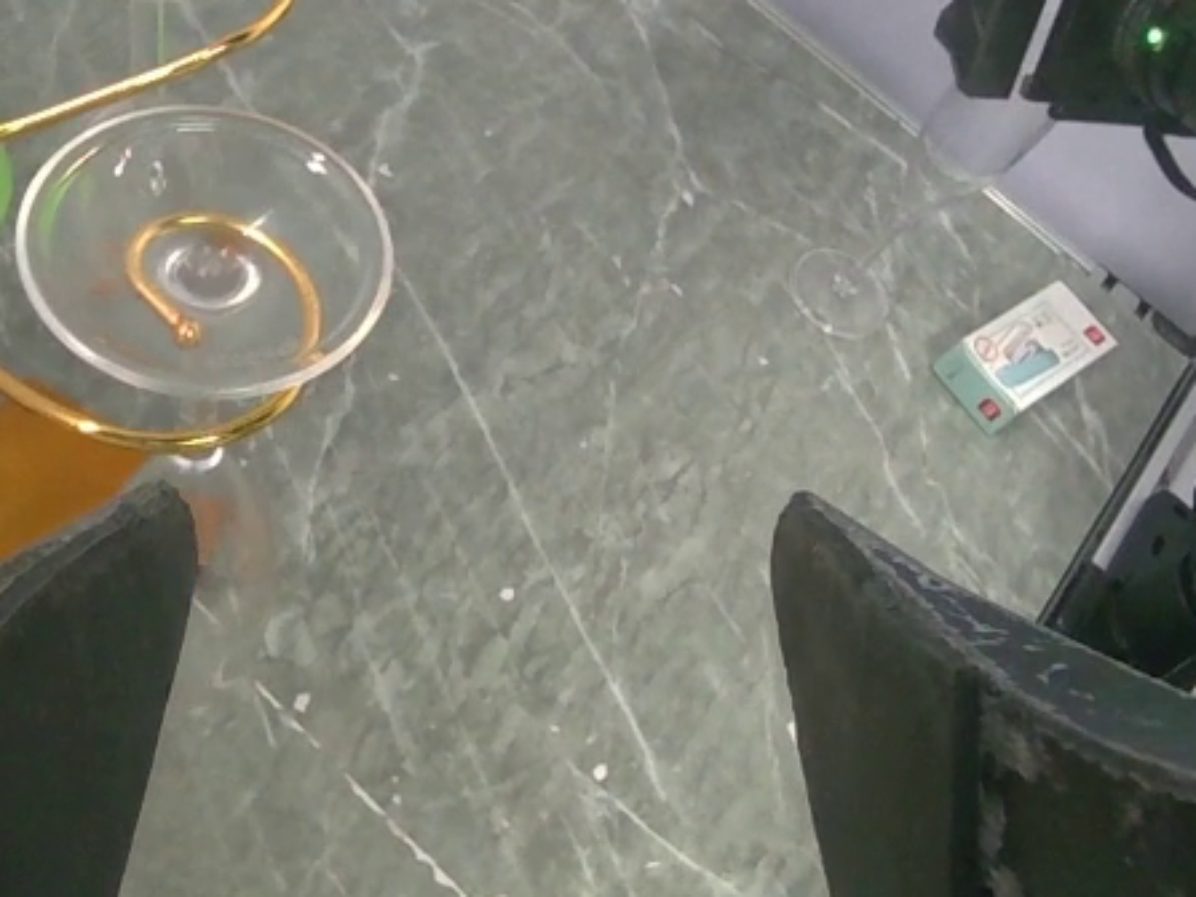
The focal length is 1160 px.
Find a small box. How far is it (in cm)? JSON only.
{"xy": [1023, 357], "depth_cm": 70.1}
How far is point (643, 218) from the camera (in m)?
0.72
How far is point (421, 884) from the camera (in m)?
0.49
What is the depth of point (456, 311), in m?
0.65
